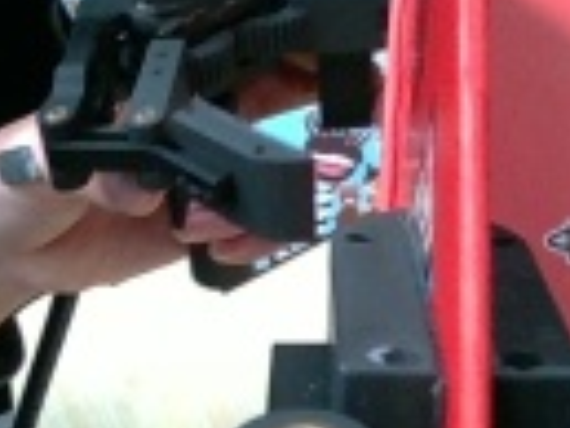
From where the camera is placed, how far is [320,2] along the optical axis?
27.9 cm

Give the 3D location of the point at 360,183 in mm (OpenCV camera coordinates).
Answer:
(43, -18, 543)

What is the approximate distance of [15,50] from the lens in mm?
1173

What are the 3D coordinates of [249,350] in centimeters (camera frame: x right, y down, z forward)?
(-1.7, 6.7, 47.5)

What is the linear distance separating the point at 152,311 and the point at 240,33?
0.292 meters

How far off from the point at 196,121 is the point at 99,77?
5.1cm

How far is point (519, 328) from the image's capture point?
8.2 centimetres

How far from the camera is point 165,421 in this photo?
456 millimetres

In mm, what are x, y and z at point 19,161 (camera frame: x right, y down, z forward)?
(-82, -16, 300)

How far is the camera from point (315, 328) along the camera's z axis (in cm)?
46.9

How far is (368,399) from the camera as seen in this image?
76mm

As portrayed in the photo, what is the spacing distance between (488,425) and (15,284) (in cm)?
29.7

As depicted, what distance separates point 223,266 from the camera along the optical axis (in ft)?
1.115

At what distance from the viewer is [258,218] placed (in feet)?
0.695

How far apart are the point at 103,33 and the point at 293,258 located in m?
0.281

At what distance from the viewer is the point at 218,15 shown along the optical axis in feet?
0.896

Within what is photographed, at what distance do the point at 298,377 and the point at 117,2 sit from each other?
20.6 cm

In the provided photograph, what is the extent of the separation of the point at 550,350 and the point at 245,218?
0.462ft
